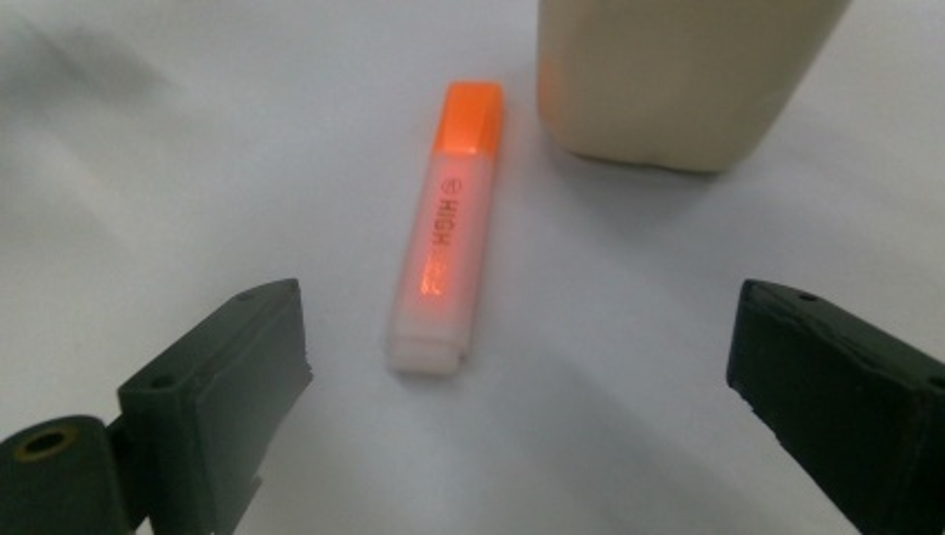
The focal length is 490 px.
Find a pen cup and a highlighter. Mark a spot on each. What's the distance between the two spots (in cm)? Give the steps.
Pen cup: at (678, 72), depth ~ 13.7 cm
Highlighter: at (446, 228), depth ~ 16.0 cm
Difference across the image ~ 7.9 cm
Depth difference = 16.0 - 13.7 = 2.3 cm
Total distance = sqrt(difference across the image**2 + depth difference**2) = sqrt(7.9**2 + 2.3**2) = 8.2 cm
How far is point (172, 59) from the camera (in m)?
0.244
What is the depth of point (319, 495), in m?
0.135
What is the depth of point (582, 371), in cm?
14.7
